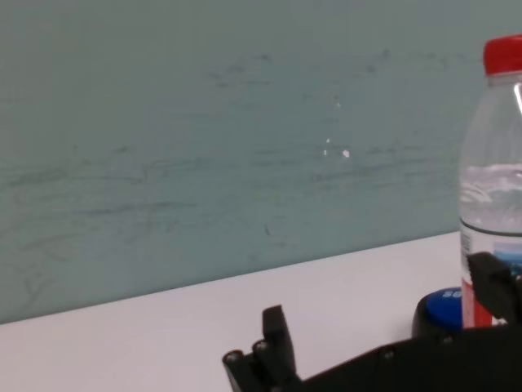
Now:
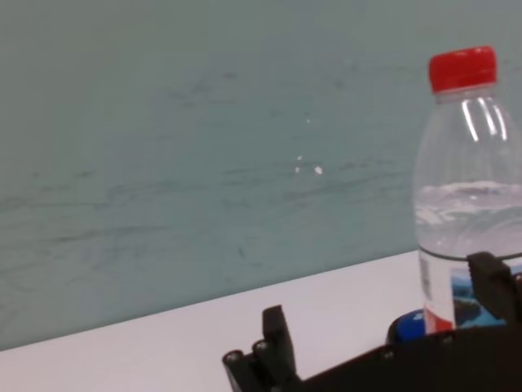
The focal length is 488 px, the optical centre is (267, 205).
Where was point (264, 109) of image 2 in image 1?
[296, 91]
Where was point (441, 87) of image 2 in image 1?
[495, 70]
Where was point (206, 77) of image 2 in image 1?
[242, 57]
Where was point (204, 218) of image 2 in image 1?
[233, 196]
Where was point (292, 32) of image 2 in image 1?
[327, 16]
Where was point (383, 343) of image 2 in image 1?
[409, 321]
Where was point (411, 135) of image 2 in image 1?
[438, 123]
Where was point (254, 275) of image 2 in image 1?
[278, 254]
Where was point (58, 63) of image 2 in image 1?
[100, 38]
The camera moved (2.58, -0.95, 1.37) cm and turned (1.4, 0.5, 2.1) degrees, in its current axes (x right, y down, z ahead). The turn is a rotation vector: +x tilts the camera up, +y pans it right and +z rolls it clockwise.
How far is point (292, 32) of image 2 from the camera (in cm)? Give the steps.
Same point in image 1: (327, 16)
Lens distortion: small
With the camera's turn undone = (327, 16) rotated by (-1.4, -0.5, -2.1) degrees = (315, 28)
Parallax in x = 315 - 292 = 23 px
Pixels from centre = 315 - 267 = 48 px
Depth = (focal length * move right - pixels from centre * move ahead) / parallax = (488 * 2.58 - 48 * 1.37) / 23 = (1259.04 - 65.76) / 23 = 1193.28 / 23 = 51.9 cm
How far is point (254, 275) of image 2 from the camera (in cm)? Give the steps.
Same point in image 1: (278, 254)
Lens distortion: small
With the camera's turn undone = (278, 254) rotated by (-1.4, -0.5, -2.1) degrees = (276, 266)
Parallax in x = 276 - 254 = 22 px
Pixels from centre = 276 - 267 = 9 px
Depth = (focal length * move right - pixels from centre * move ahead) / parallax = (488 * 2.58 - 9 * 1.37) / 22 = (1259.04 - 12.33) / 22 = 1246.71 / 22 = 56.7 cm
